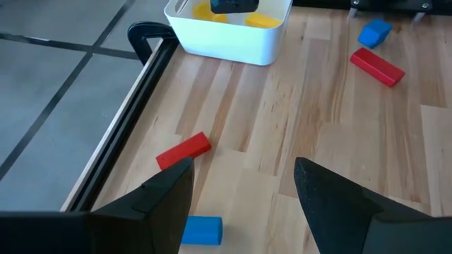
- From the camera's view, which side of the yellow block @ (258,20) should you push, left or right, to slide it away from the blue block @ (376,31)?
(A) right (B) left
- A
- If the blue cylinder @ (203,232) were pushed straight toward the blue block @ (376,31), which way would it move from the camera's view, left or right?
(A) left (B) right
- B
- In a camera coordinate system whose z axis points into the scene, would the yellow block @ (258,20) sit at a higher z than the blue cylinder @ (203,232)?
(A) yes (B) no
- A
